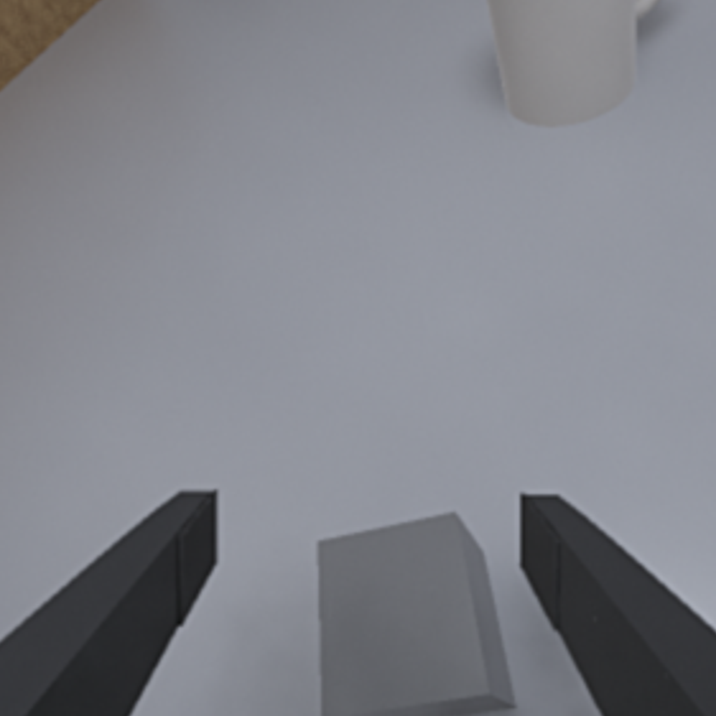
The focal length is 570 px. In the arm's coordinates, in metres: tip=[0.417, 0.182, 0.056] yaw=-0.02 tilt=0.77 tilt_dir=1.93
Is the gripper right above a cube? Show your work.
Cube: pixel (408, 625)
Going straight down, the gripper lands at: (405, 560)
Gap right in the picture ≈ 0.000 m
Gap up in the picture ≈ -0.015 m
Picture right, in the arm's axes = (cos(yaw), sin(yaw)) = (cos(-0.02), sin(-0.02)) = (1.000, -0.020)
Picture up, in the arm's axes = (-sin(yaw), cos(yaw)) = (0.020, 1.000)
Move = gap right * picture right + gap up * picture up = 0.000 * (1.000, -0.020) + (-0.015) * (0.020, 1.000) = (0.000, -0.015) m
New position = tip + move = (0.417, 0.182) + (0.000, -0.015) = (0.417, 0.167) m
Length of the move = sqrt(0.000^2 + (-0.015)^2) = 0.015 m
Lined up (within 0.02 m)? 0.015 < 0.02, so yes
